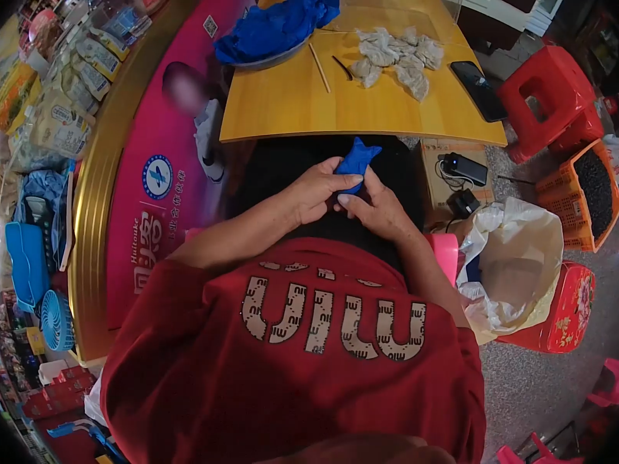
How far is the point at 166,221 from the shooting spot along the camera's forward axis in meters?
0.45

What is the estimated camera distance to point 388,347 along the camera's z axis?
174mm

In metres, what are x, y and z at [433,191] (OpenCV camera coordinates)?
(0.400, -0.128, 0.685)

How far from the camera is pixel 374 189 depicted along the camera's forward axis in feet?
1.02

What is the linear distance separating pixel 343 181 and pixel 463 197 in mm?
531

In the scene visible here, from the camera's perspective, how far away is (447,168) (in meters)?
0.68

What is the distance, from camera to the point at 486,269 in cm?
71.0

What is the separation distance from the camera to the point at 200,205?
56.4cm

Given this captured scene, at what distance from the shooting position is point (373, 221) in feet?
1.00

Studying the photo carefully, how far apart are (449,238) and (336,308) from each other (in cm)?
26.2

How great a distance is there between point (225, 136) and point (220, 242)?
0.828 feet

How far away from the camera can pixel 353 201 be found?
0.31 meters

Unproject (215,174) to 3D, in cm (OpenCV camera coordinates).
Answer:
(-26.1, -15.9, 61.4)

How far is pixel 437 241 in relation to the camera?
345 mm

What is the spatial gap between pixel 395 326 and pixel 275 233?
0.19 metres

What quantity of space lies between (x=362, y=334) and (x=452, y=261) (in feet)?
0.80

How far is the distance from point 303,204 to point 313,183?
0.097ft

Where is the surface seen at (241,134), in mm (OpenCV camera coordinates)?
(-132, -189, 422)
